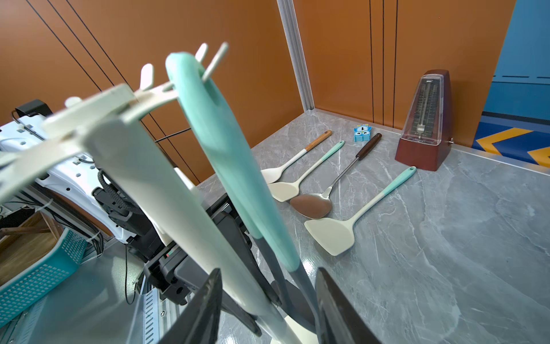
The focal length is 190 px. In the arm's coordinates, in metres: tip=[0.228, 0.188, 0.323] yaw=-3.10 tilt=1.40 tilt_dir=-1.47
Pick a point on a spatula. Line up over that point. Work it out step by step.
Spatula: pixel (329, 231)
Going straight down, the gripper lands: below the picture
Error right in the picture ≈ 0.039 m
Error up in the picture ≈ 0.213 m
Picture right, in the arm's axes = (cos(yaw), sin(yaw)) = (cos(-3.10), sin(-3.10)) = (-0.999, -0.042)
Picture up, in the arm's axes = (-sin(yaw), cos(yaw)) = (0.042, -0.999)
Move = error right × picture right + error up × picture up = 0.039 × (-0.999, -0.042) + 0.213 × (0.042, -0.999) = (-0.030, -0.214) m
Target = tip + move = (0.228, 0.188) + (-0.030, -0.214) = (0.198, -0.026) m
Distance to move = √((-0.030)² + (-0.214)²) = 0.216 m
Lined up before the move (within 0.02 m)? 0.216 ≥ 0.02, so no
